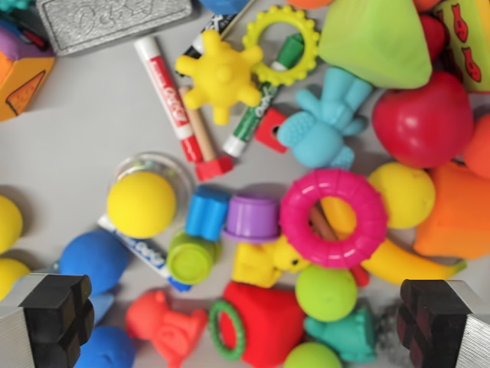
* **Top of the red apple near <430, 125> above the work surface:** 63 mm.
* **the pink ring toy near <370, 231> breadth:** 91 mm.
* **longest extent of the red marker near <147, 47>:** 120 mm.
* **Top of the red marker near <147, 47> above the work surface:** 16 mm.
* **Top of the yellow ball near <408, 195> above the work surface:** 53 mm.
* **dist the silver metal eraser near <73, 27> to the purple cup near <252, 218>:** 228 mm.
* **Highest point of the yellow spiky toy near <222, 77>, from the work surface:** 69 mm.
